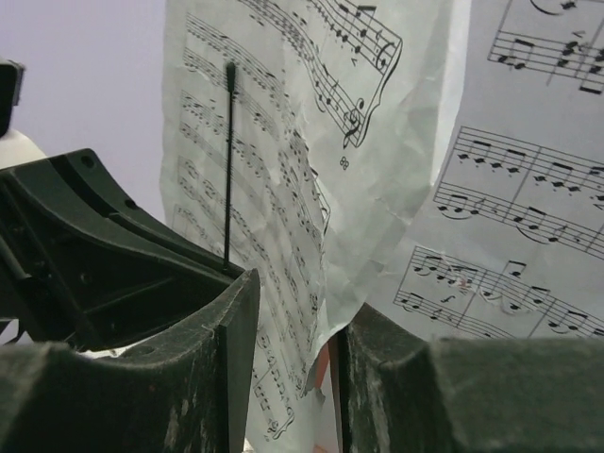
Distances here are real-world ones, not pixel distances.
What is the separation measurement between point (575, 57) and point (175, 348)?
4.36 inches

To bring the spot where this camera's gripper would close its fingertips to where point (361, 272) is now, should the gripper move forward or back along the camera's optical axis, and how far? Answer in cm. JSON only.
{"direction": "back", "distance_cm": 4.9}

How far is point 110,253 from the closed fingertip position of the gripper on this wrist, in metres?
0.089

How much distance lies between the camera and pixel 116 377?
0.146ft

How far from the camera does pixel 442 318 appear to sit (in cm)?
13.3

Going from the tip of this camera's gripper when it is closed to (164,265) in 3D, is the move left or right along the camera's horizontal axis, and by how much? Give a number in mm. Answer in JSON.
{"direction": "left", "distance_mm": 62}

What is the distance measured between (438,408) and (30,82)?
0.784m

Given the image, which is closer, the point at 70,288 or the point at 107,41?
the point at 70,288

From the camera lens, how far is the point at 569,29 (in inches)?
3.32

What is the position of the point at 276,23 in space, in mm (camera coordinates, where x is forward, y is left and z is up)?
(147, 12, 83)

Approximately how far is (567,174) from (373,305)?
7.8 cm

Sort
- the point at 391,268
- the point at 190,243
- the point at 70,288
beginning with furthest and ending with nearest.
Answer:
the point at 190,243 > the point at 70,288 > the point at 391,268

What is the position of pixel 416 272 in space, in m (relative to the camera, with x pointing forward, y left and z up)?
(0.130, -0.039, -0.015)

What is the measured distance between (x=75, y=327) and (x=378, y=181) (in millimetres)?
168

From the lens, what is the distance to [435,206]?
11.7 centimetres

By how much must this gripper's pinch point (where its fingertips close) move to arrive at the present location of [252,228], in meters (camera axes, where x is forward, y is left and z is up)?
(0.049, 0.022, 0.020)

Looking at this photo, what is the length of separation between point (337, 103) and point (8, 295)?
0.173 metres

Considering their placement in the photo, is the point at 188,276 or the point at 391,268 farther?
the point at 188,276

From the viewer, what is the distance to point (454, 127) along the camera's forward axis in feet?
0.343

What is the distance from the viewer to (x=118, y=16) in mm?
674

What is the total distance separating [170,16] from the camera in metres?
0.206

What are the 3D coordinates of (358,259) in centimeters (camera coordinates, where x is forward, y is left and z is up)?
(10.0, -1.4, -0.8)

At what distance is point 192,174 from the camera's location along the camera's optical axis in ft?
0.766

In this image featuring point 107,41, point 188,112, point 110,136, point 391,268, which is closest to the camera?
point 391,268

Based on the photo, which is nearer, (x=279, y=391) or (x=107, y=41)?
(x=279, y=391)

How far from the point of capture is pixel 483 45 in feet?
0.307

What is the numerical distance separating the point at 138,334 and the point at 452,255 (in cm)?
15.5
